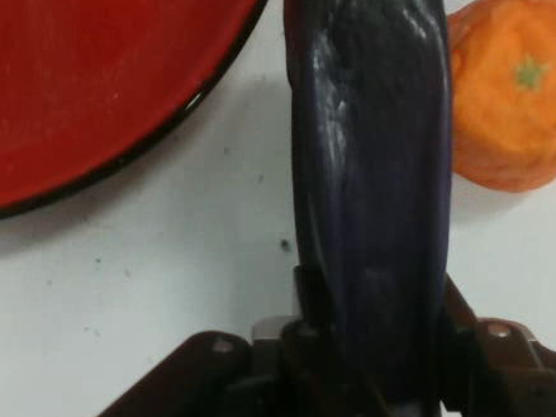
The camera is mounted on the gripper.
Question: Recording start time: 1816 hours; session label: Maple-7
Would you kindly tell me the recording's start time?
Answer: The recording started at 1816 hours.

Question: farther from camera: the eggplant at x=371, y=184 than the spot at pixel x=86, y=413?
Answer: nope

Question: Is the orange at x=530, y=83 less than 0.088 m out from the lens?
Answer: nope

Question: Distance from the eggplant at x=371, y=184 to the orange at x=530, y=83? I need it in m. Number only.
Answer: 0.082

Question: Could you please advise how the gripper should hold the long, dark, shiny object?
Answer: Gently but firmly, without bruising it

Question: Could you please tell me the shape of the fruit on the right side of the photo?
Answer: Round, slightly flattened

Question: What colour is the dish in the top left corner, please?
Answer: Red with a black rim

